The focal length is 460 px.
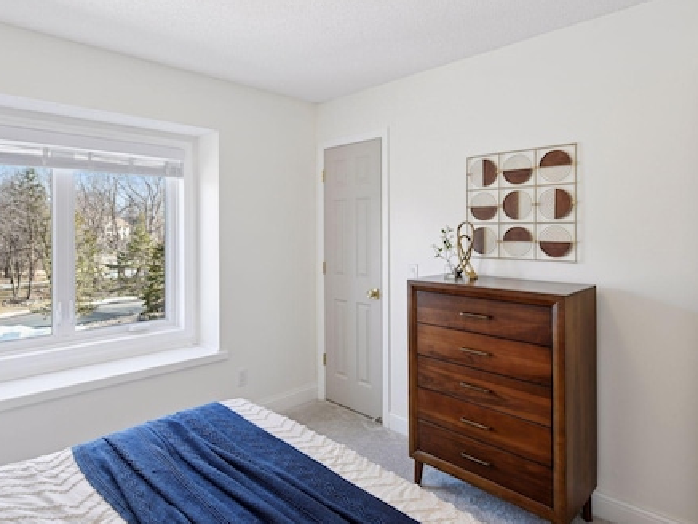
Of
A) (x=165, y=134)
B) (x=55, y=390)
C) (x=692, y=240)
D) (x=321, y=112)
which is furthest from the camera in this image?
(x=321, y=112)

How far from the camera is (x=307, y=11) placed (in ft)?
7.03

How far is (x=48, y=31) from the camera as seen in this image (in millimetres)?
2327

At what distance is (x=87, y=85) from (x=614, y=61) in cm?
283

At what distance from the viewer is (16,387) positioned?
249cm

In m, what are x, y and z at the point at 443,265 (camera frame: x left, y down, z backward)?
(-0.60, 0.02, -2.96)

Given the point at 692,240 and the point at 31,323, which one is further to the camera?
the point at 31,323

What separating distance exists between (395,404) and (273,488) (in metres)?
1.97

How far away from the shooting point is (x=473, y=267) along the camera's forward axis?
9.15 ft

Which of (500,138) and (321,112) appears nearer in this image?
(500,138)

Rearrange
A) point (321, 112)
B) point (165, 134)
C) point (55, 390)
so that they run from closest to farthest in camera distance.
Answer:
point (55, 390) < point (165, 134) < point (321, 112)

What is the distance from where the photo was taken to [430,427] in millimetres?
2501

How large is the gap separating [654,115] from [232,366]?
9.67ft

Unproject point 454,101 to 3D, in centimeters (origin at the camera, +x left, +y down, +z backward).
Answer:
(-66, -102, -284)

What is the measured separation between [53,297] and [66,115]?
3.68 ft

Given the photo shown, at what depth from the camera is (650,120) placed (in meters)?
2.12

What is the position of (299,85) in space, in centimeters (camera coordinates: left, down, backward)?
(37, -130, -326)

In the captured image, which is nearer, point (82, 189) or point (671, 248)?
point (671, 248)

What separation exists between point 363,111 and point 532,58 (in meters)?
1.28

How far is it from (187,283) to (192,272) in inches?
3.5

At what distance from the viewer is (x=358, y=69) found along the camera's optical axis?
2931mm

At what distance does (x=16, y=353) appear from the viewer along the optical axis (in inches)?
105

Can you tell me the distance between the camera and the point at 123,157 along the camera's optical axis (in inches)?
117
